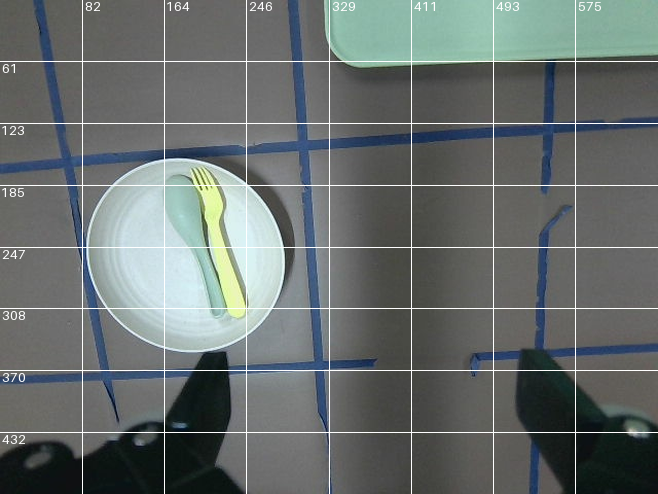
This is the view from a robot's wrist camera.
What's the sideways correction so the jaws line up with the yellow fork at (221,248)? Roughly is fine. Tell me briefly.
That's 5 in left.

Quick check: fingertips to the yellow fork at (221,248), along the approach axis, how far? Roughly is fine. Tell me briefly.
Something like 13 in.

